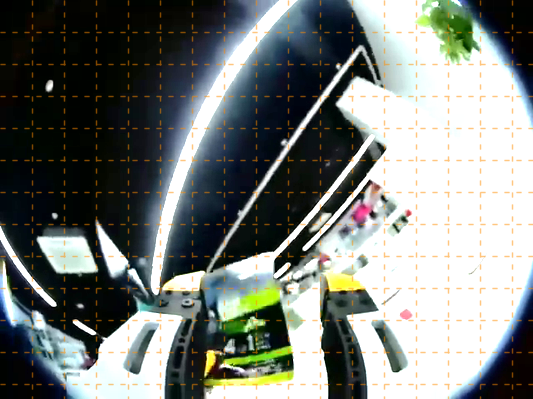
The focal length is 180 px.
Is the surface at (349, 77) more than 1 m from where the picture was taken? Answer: yes
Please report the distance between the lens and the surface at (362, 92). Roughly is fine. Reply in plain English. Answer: The surface at (362, 92) sits about 2.1 m away.
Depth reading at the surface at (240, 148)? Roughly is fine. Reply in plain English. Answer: 2.5 m, roughly.
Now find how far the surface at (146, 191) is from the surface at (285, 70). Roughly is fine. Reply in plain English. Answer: 2.6 m or so.
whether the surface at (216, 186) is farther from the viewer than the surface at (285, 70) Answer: yes
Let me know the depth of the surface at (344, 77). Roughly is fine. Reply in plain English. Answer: Approximately 2.3 m.
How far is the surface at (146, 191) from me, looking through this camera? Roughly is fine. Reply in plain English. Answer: About 2.1 m from the camera.
